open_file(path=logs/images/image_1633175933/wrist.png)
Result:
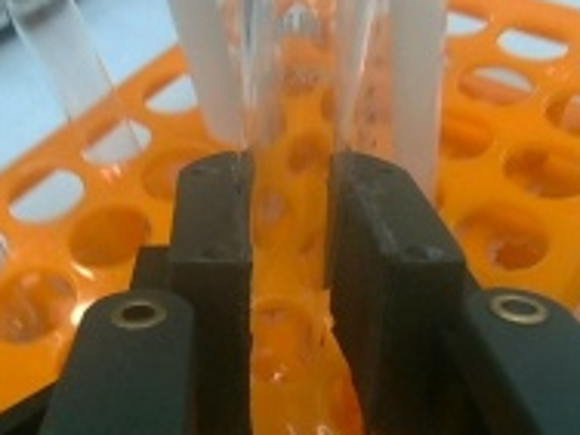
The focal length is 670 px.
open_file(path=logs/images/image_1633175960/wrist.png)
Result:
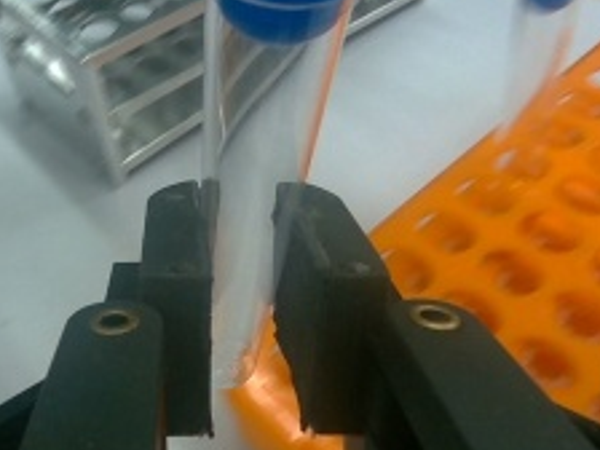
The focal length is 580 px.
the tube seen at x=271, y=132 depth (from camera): 0.067 m
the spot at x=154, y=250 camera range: 0.079 m
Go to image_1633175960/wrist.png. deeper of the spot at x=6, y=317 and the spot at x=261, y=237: the spot at x=6, y=317
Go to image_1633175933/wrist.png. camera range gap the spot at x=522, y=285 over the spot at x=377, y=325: 0.048 m
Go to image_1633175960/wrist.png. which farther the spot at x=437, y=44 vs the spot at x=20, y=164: the spot at x=437, y=44
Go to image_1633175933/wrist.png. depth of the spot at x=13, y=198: 0.151 m
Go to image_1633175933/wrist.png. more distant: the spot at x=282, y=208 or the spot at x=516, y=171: the spot at x=516, y=171
